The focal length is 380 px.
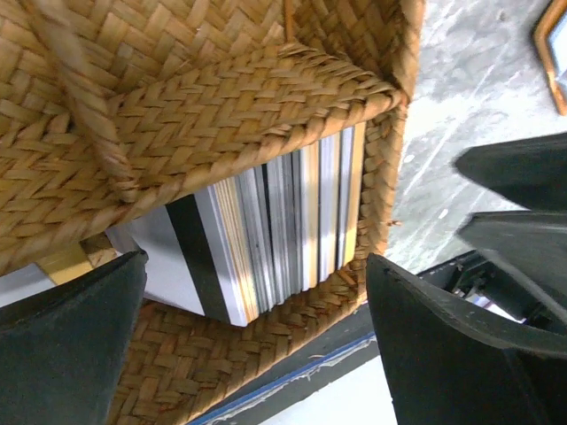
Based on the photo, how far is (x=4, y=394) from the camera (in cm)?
6.9

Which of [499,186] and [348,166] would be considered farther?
[499,186]

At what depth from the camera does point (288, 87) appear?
12.1cm

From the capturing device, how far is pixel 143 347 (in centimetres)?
15.9

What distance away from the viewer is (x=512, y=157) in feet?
0.569

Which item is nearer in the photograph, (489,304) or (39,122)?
(39,122)

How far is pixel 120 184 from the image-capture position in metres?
0.088

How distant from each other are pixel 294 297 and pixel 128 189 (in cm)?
10.1

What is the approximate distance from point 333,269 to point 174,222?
7.9 cm

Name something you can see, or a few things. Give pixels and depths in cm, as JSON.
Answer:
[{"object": "thin striped credit cards", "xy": [275, 230], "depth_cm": 13.8}]

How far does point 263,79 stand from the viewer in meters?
0.125

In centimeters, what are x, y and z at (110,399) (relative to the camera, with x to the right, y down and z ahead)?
(-5.5, 5.9, 11.7)

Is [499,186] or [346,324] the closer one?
[499,186]

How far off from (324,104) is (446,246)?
31.8 centimetres

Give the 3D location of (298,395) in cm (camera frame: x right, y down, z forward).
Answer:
(1.4, 17.4, 36.1)

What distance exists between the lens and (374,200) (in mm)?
152

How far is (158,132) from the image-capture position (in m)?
0.106

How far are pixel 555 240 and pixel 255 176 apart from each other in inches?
4.37
